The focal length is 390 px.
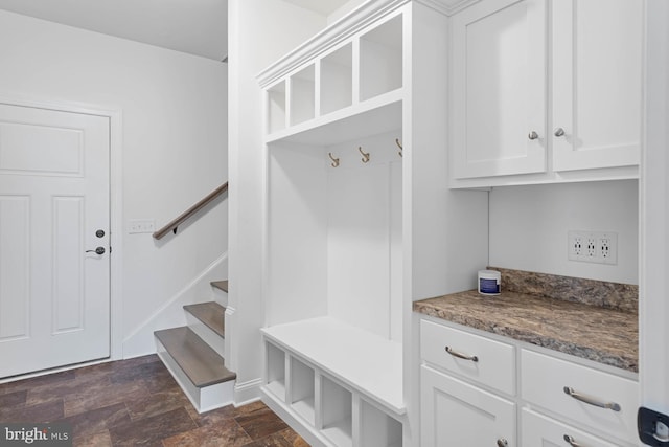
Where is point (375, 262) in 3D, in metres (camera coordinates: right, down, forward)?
(0.24, 0.22, 2.24)

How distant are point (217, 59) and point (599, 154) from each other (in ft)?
10.9

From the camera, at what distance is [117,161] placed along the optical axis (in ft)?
10.3

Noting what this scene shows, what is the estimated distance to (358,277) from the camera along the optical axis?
236cm

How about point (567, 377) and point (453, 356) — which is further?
point (453, 356)

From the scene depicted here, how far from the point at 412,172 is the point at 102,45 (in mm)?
2930

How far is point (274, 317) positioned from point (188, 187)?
1.67m

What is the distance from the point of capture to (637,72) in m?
1.10

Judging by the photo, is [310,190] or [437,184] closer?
[437,184]

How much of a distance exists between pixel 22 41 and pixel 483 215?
336cm

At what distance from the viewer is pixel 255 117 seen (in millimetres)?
2475

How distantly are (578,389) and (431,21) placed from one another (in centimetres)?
137

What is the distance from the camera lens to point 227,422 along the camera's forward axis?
2191 millimetres

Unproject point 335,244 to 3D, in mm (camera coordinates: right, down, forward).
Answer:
(3, 139, 2566)

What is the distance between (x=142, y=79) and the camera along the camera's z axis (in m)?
3.25

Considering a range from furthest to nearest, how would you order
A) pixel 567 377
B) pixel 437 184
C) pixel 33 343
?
pixel 33 343 → pixel 437 184 → pixel 567 377

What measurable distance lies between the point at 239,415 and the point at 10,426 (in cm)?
125

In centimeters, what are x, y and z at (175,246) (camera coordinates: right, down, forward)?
(-141, 20, 340)

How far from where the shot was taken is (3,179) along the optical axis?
272 cm

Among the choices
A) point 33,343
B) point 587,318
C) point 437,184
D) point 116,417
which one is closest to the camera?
point 587,318

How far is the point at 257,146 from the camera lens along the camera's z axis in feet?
8.13

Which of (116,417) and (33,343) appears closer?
(116,417)

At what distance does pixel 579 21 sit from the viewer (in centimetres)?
121
